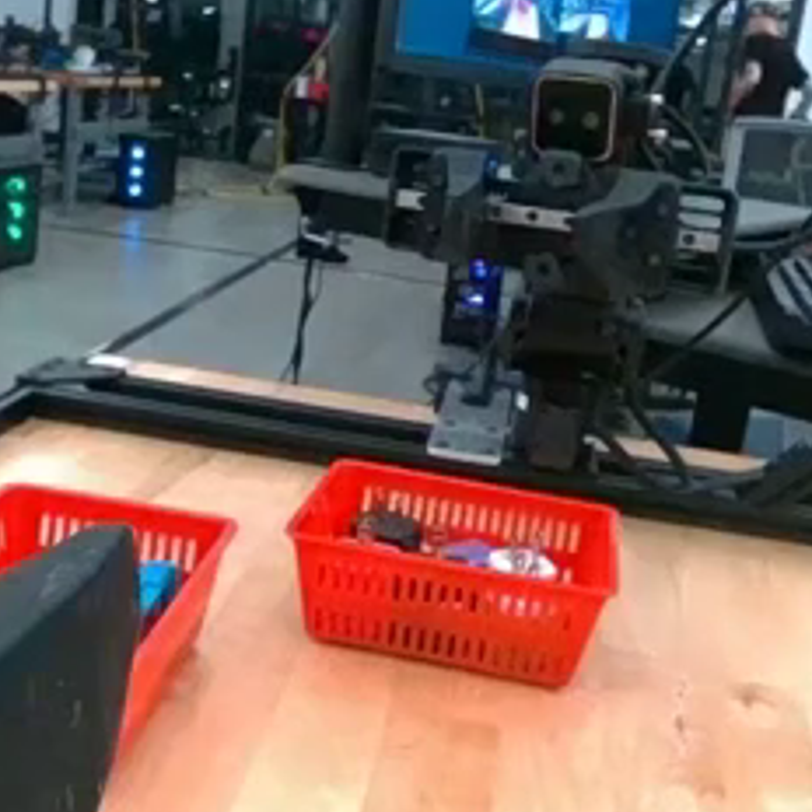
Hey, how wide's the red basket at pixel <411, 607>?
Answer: Close to 0.142 meters.
